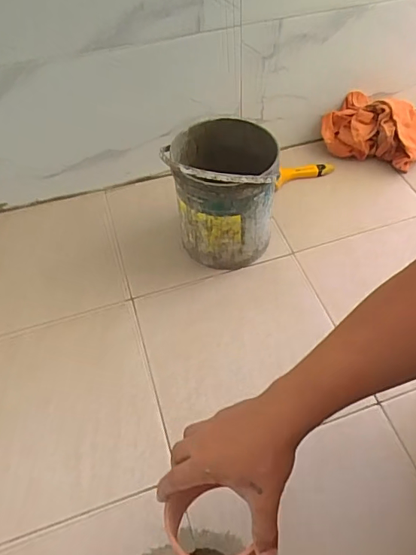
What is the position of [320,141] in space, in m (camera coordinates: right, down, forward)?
(0.259, -0.314, 1.042)

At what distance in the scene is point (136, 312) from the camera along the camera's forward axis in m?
0.775

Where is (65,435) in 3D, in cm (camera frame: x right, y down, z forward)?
(-19.3, 21.5, 66.9)

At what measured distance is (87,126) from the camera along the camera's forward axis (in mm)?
855

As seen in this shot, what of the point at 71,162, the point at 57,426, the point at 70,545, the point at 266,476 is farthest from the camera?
the point at 71,162

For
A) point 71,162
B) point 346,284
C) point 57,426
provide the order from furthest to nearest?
1. point 71,162
2. point 346,284
3. point 57,426

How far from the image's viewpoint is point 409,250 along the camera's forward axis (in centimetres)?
85.4

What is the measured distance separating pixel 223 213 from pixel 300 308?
208 mm

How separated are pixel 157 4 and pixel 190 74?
15.0cm

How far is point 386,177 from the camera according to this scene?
0.977 metres

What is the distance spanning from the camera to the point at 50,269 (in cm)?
96.1

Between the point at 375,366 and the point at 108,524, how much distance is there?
0.411 metres

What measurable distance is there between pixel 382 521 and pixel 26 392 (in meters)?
0.518

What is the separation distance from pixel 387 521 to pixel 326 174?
2.103 feet

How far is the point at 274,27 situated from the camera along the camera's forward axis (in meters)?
0.826

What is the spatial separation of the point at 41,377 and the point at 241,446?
0.403m

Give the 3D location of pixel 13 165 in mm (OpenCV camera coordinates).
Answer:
(-359, -209, 872)

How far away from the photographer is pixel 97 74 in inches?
30.47

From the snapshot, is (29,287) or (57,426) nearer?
(57,426)

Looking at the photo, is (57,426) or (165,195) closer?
(57,426)

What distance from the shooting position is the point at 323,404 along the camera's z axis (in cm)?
41.1

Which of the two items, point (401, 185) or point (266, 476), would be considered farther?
point (401, 185)

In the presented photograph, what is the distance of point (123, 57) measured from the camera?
76.3cm
